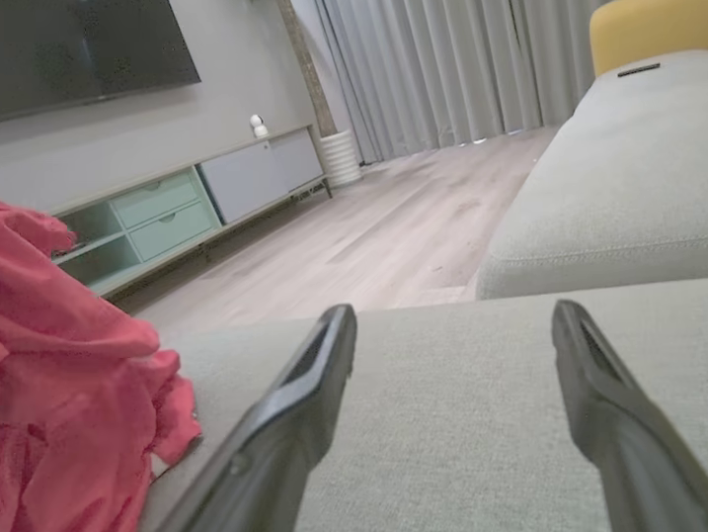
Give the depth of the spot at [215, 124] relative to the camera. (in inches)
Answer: Around 122.4 in
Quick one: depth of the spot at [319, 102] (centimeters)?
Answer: Around 356.0 cm
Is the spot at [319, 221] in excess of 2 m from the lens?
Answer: Yep
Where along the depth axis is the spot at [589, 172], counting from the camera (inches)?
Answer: Around 28.2 in
